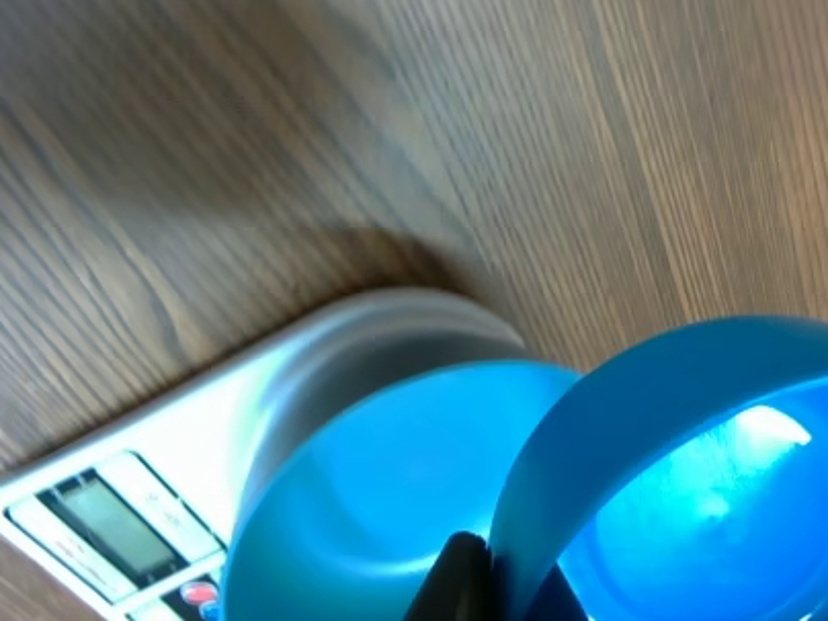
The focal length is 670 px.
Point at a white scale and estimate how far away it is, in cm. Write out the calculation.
Location: (117, 511)
Endpoints: (93, 608), (374, 293)
Size in the image = sqrt((374 - 93)^2 + (608 - 293)^2) = 422 px
Real size ≈ 18.4 cm
Distance from the camera = focal length * real size / size in the image = 670 * 18.4 / 422 = 29.2 cm
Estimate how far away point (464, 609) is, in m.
0.071
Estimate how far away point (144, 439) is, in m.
0.258
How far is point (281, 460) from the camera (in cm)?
20.6
